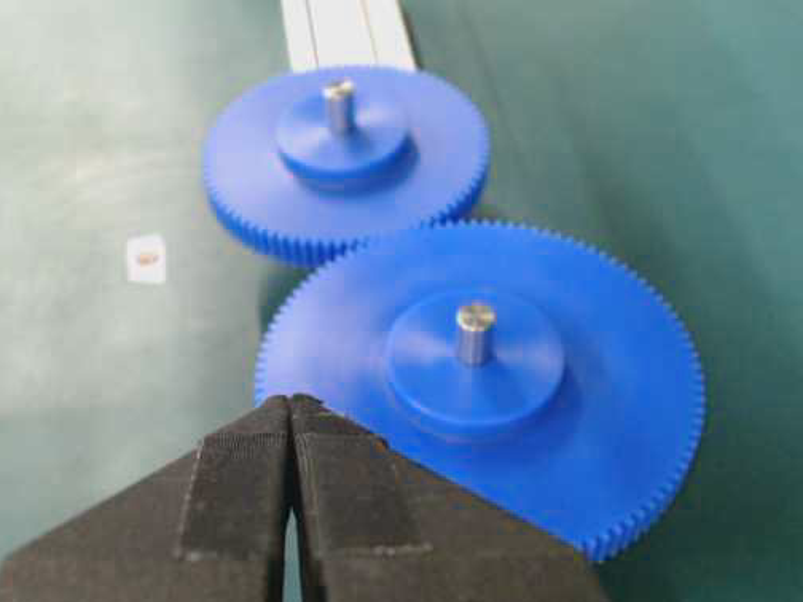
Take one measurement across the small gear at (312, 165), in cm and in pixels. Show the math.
Physical span ≈ 12.2 cm
Edge pixels: (211, 199), (477, 110)
Span in pixels = √((477 - 211)² + (199 - 110)²) = 280 px
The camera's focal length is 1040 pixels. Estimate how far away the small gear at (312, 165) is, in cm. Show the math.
Depth = focal length · physical span / span in pixels = 1040 · 12.2 / 280 = 45.3 cm
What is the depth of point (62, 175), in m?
0.53
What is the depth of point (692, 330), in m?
0.42
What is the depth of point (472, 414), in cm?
33.7
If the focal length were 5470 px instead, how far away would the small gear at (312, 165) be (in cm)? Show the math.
Depth = focal length · physical span / span in pixels = 5470 · 12.2 / 280 = 238.3 cm
